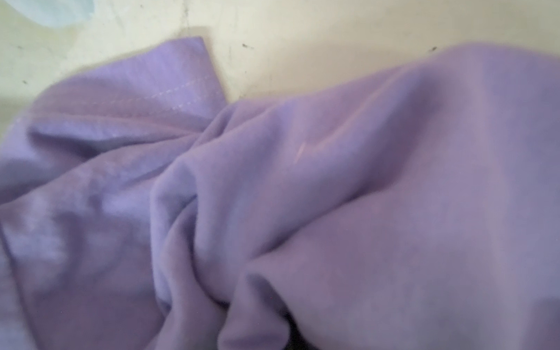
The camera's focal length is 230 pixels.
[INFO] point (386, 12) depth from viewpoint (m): 0.118
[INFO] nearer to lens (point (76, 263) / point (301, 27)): point (76, 263)
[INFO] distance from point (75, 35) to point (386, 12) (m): 0.135
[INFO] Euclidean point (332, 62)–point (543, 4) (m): 0.113
